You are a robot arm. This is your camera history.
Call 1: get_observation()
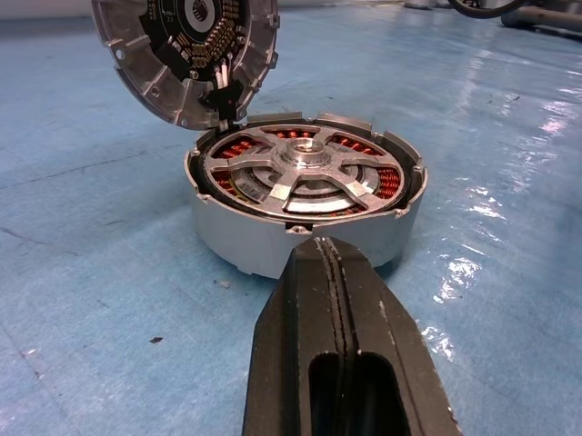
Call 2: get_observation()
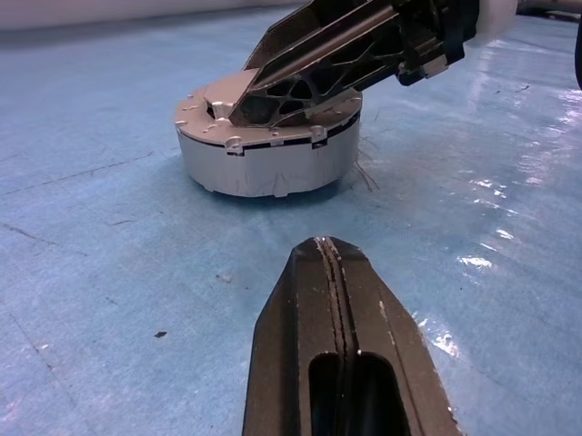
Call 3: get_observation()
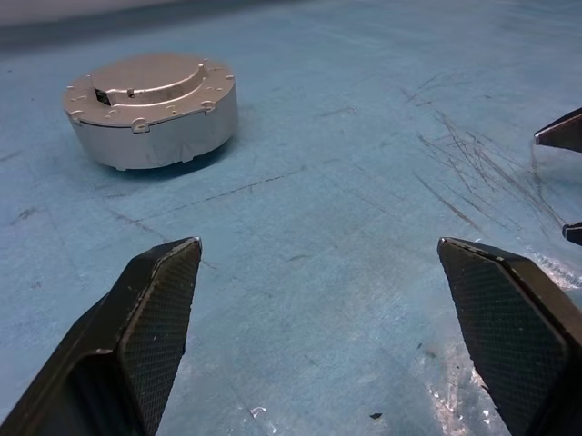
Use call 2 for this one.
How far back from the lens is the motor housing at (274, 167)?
~0.155 m.
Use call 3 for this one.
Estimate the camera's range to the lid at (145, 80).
~0.196 m.
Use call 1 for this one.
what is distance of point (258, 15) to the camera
~0.157 m.
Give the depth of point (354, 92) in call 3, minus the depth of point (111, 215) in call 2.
0.109 m.
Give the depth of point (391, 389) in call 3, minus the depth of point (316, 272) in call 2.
0.035 m.
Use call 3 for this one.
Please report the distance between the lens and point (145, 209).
~0.182 m.
